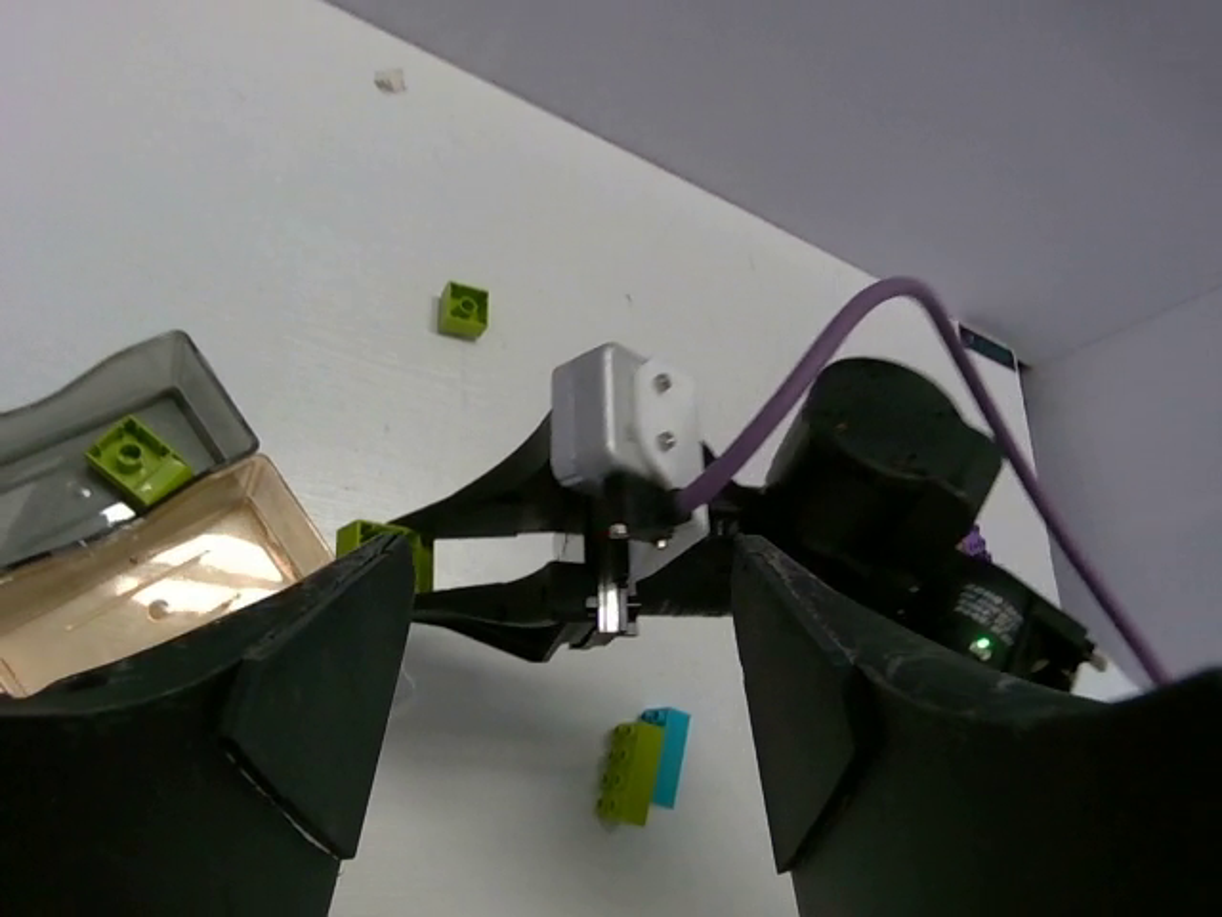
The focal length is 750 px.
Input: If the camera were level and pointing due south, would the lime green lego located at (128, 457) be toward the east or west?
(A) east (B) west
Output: (A) east
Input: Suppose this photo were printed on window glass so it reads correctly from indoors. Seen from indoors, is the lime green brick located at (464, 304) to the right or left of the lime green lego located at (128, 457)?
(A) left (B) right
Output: (B) right
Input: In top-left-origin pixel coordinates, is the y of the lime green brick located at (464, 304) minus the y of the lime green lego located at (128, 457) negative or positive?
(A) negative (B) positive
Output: (A) negative
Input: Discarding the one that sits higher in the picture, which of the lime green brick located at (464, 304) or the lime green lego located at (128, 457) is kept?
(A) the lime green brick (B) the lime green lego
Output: (B) the lime green lego
